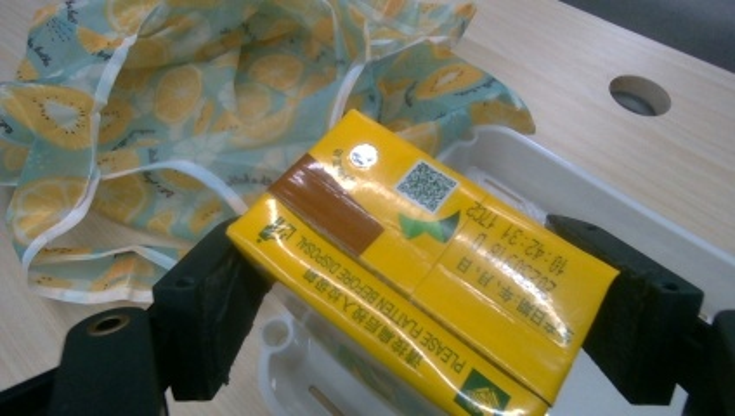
Range to the yellow drink carton at x=406, y=269?
Around 6.9 centimetres
The white tray at x=605, y=208 — depth?
Around 22.9 centimetres
In this photo, does the spot at pixel x=463, y=387 lie less than 10 centimetres from the point the shot was taken from? Reply YES or NO.
YES
What's the range from the camera to the spot at pixel x=117, y=151?
Around 24.1 centimetres
Now find how far the spot at pixel x=278, y=349 is from the yellow drink carton at x=406, y=269.
Around 12.5 centimetres
When you look at this photo, can you tell me which of the two, the spot at pixel x=278, y=349 or the spot at pixel x=422, y=241, is positioned farther away from the camera that took it?
The spot at pixel x=278, y=349
